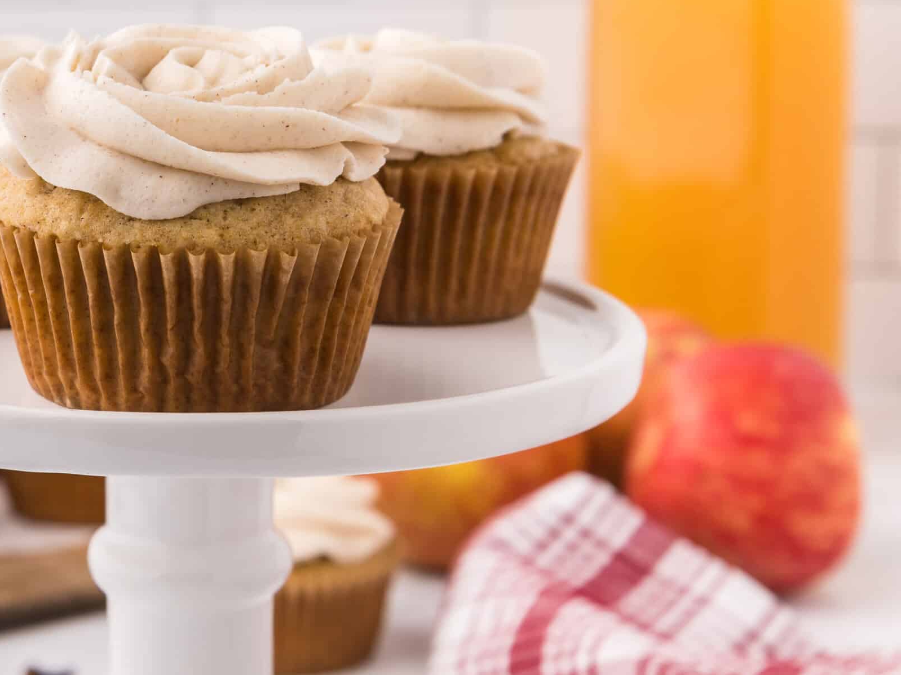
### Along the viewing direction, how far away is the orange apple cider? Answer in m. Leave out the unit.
0.772

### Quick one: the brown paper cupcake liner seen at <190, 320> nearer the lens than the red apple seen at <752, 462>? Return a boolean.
True

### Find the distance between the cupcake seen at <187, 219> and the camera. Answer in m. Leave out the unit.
0.433

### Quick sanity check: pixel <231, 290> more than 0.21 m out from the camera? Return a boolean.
True

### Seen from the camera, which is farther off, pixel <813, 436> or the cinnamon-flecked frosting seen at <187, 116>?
pixel <813, 436>

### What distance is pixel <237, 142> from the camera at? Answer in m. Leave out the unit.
0.433

